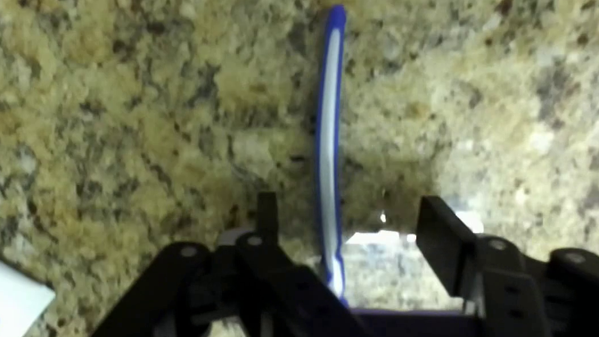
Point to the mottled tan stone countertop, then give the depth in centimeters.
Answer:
[140, 106], 16.9 centimeters

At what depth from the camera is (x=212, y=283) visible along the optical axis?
0.112 metres

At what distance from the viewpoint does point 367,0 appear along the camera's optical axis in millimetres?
166

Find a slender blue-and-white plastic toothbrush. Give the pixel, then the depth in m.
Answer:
[329,151], 0.167 m

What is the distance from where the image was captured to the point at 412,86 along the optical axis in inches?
6.73

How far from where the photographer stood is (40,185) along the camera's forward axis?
0.566 feet

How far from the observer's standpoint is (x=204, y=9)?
0.542 feet

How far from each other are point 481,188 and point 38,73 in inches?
7.45

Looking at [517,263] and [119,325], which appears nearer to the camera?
[119,325]

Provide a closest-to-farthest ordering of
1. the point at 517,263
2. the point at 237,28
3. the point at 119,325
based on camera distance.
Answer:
the point at 119,325 → the point at 517,263 → the point at 237,28

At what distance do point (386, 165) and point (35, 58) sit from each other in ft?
0.495

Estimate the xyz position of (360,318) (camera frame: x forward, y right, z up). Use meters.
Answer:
(0.090, 0.013, -0.032)

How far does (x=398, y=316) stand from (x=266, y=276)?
31 mm

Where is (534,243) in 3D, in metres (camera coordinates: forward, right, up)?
(0.182, 0.099, -0.032)

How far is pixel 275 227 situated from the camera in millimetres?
136

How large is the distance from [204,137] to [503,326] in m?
0.126

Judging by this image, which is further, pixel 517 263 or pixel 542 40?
pixel 542 40

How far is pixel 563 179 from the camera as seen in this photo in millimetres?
179

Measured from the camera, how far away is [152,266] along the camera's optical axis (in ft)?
0.351
